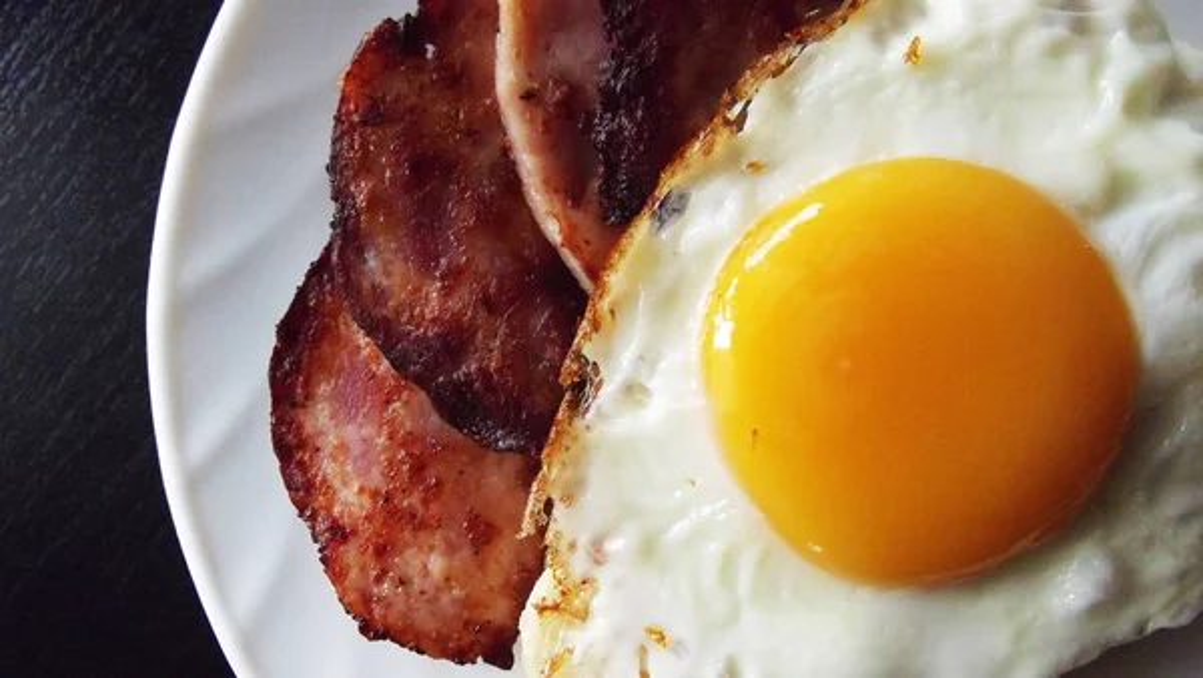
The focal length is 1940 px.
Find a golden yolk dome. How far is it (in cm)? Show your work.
Pixel: (919, 368)
Edge pixels: (718, 420), (1127, 315)
Size in pixels = √((1127 - 718)² + (420 - 315)²) = 422 px
Real size ≈ 4.0 cm
Distance from the camera = focal length × real size / size in pixels = 1940 × 4.0 / 422 = 18.4 cm
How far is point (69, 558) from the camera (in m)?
0.255
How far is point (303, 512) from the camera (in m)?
0.235
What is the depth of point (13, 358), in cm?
25.5
